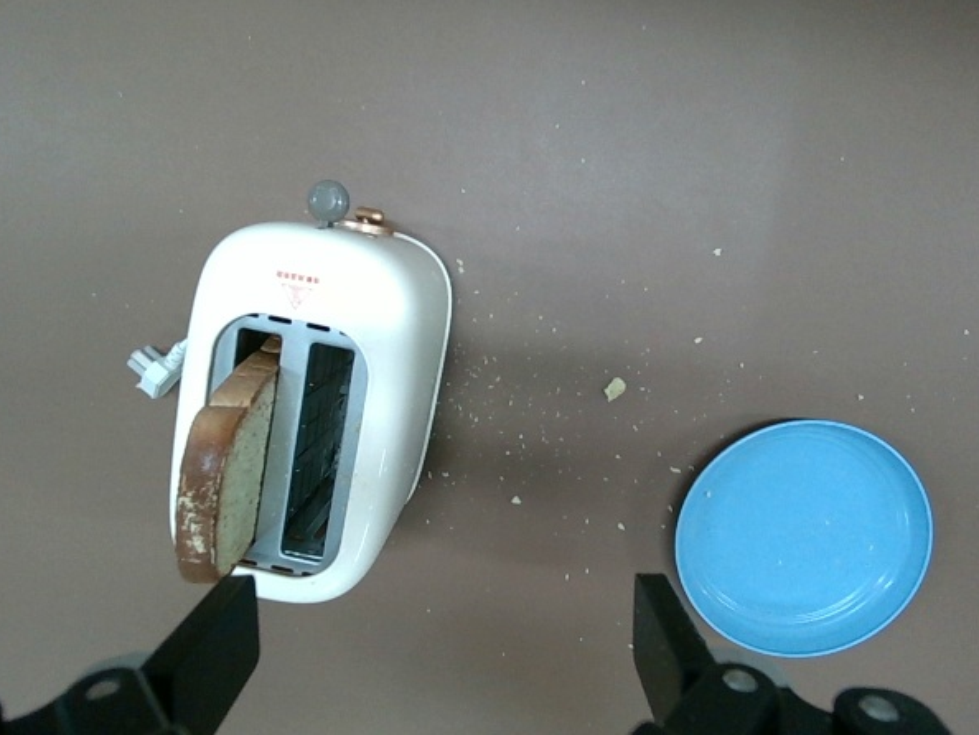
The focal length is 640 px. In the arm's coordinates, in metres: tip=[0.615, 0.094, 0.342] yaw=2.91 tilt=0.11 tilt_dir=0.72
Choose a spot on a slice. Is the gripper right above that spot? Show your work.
Slice: at (224, 458)
Spot straight below the gripper: (502, 348)
Gap right in the image: about -0.119 m
Gap up in the image: about -0.009 m
Image right, in the arm's axes = (cos(yaw), sin(yaw)) = (cos(2.91), sin(2.91)) = (-0.973, 0.230)
Image up, in the arm's axes = (-sin(yaw), cos(yaw)) = (-0.230, -0.973)
Move = gap right * image right + gap up * image up = -0.119 * (-0.973, 0.230) + (-0.009) * (-0.230, -0.973) = (0.118, -0.019) m
New position = tip + move = (0.615, 0.094) + (0.118, -0.019) = (0.733, 0.075) m
Length of the move = sqrt(0.118^2 + (-0.019)^2) = 0.120 m
Lined up (within 0.02 m)? 0.120 >= 0.02, so no
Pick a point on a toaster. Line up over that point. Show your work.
Toaster: at (353, 294)
Spot straight below the gripper: (502, 348)
Gap right in the image: about -0.073 m
Gap up in the image: about 0.060 m
Image right, in the arm's axes = (cos(yaw), sin(yaw)) = (cos(2.91), sin(2.91)) = (-0.973, 0.230)
Image up, in the arm's axes = (-sin(yaw), cos(yaw)) = (-0.230, -0.973)
Move = gap right * image right + gap up * image up = -0.073 * (-0.973, 0.230) + 0.060 * (-0.230, -0.973) = (0.057, -0.075) m
New position = tip + move = (0.615, 0.094) + (0.057, -0.075) = (0.672, 0.019) m
Length of the move = sqrt(0.057^2 + (-0.075)^2) = 0.094 m
Already lined up (within 0.02 m)? 0.094 >= 0.02, so no
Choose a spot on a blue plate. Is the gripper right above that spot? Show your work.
Blue plate: at (806, 521)
Spot straight below the gripper: (502, 348)
Gap right in the image: about 0.244 m
Gap up in the image: about -0.144 m
Image right, in the arm's axes = (cos(yaw), sin(yaw)) = (cos(2.91), sin(2.91)) = (-0.973, 0.230)
Image up, in the arm's axes = (-sin(yaw), cos(yaw)) = (-0.230, -0.973)
Move = gap right * image right + gap up * image up = 0.244 * (-0.973, 0.230) + (-0.144) * (-0.230, -0.973) = (-0.204, 0.196) m
New position = tip + move = (0.615, 0.094) + (-0.204, 0.196) = (0.411, 0.290) m
Length of the move = sqrt((-0.204)^2 + 0.196^2) = 0.283 m
Lined up (within 0.02 m)? 0.283 >= 0.02, so no
